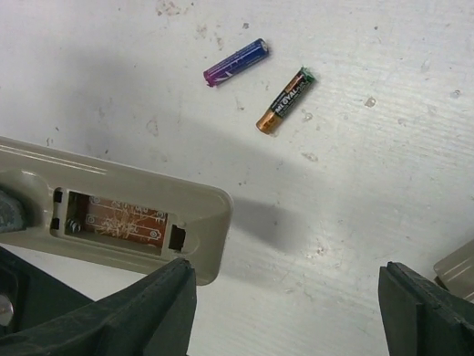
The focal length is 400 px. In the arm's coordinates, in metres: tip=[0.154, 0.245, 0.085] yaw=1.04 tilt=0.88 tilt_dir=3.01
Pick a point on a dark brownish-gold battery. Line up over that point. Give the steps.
Dark brownish-gold battery: at (272, 119)
Where the gripper would land: (350, 240)
Error right in the image ≈ -0.045 m
Error up in the image ≈ 0.069 m
Image right, in the arm's axes = (cos(yaw), sin(yaw)) = (cos(1.04), sin(1.04)) = (0.506, 0.862)
Image up, in the arm's axes = (-sin(yaw), cos(yaw)) = (-0.862, 0.506)
Move = error right × image right + error up × image up = -0.045 × (0.506, 0.862) + 0.069 × (-0.862, 0.506) = (-0.082, -0.004) m
Goal = tip + move = (0.154, 0.245) + (-0.082, -0.004) = (0.072, 0.241) m
Length of the move = √((-0.082)² + (-0.004)²) = 0.082 m
Lined up already (within 0.02 m)? 0.082 ≥ 0.02, so no
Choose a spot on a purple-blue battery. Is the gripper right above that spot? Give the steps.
Purple-blue battery: at (255, 52)
Where the gripper would land: (350, 240)
Error right in the image ≈ -0.057 m
Error up in the image ≈ 0.108 m
Image right, in the arm's axes = (cos(yaw), sin(yaw)) = (cos(1.04), sin(1.04)) = (0.506, 0.862)
Image up, in the arm's axes = (-sin(yaw), cos(yaw)) = (-0.862, 0.506)
Move = error right × image right + error up × image up = -0.057 × (0.506, 0.862) + 0.108 × (-0.862, 0.506) = (-0.122, 0.006) m
Goal = tip + move = (0.154, 0.245) + (-0.122, 0.006) = (0.032, 0.251) m
Length of the move = √((-0.122)² + 0.006²) = 0.122 m
Lined up (within 0.02 m)? 0.122 ≥ 0.02, so no
